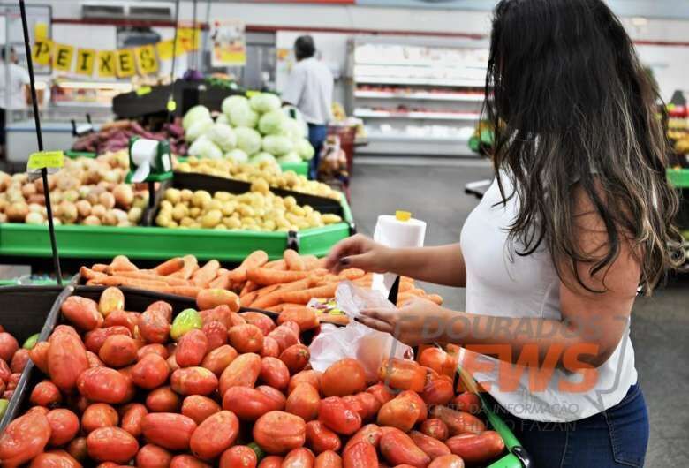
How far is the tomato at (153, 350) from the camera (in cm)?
154.6
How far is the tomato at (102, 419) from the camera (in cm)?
134.1
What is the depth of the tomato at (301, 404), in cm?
139.2
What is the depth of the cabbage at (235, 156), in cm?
508.2
